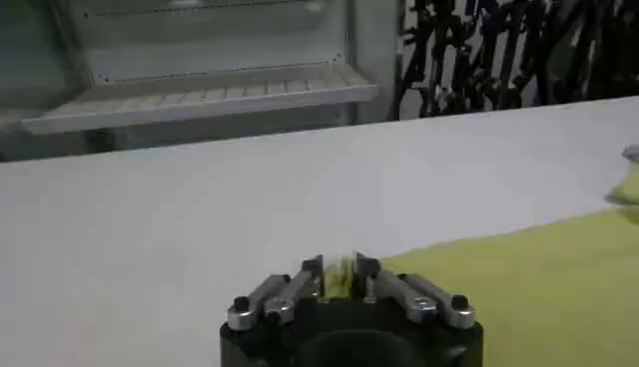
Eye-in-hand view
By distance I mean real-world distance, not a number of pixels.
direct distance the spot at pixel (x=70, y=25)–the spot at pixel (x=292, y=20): 69.4 cm
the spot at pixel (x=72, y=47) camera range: 104.2 cm
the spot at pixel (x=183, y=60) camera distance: 112.6 cm
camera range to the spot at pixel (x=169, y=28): 107.2 cm
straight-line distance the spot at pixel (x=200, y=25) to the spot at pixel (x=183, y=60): 13.1 cm
